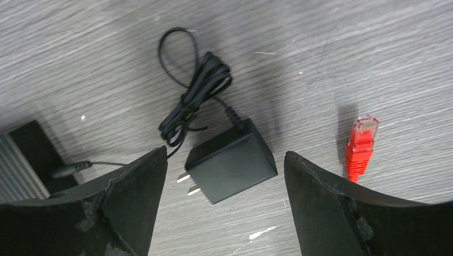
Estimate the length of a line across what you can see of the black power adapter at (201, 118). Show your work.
Physical span ≈ 10.7 cm
Opposite edges: (161, 38), (238, 192)
Span in pixels = sqrt((238 - 161)^2 + (192 - 38)^2) = 172 px
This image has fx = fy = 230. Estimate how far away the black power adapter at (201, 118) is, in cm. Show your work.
Distance from the camera = focal length * physical span / span in pixels = 230 * 10.7 / 172 = 14.3 cm
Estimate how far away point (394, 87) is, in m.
0.14
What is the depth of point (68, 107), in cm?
15.7
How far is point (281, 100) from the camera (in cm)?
14.8
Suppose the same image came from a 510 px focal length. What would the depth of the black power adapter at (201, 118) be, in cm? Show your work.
Distance from the camera = focal length * physical span / span in pixels = 510 * 10.7 / 172 = 31.7 cm
